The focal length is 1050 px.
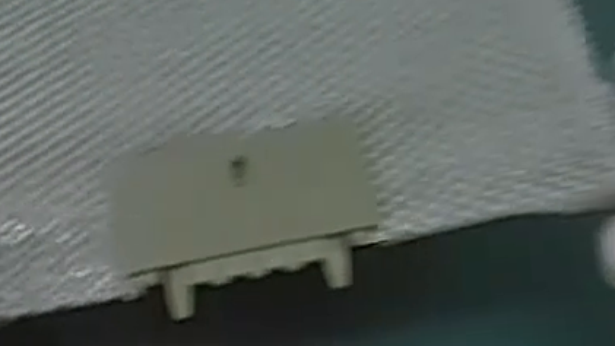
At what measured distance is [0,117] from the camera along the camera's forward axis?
0.375 meters

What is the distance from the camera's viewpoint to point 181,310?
341 mm

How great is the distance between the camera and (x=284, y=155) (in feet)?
1.178

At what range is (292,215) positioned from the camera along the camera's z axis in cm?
35.2

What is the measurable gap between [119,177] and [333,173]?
7.3 cm

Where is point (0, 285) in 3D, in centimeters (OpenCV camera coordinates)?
(-10.2, 3.7, 34.6)

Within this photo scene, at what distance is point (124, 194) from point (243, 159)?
0.042 meters

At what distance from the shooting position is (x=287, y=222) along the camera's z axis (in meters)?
0.352

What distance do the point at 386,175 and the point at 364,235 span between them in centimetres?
2.5

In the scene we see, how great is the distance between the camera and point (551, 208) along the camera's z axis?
1.131 ft

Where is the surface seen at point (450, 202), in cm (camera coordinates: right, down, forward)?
(4.7, 1.0, 35.0)

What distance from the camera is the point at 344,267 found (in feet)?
1.123

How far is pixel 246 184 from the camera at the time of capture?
0.357 m

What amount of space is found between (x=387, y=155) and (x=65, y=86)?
122mm

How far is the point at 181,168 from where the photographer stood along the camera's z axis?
35.7 cm

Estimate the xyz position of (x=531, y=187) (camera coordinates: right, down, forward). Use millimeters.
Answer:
(73, 5, 348)

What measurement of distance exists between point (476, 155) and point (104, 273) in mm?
131

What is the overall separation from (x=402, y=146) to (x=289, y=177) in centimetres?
4.0
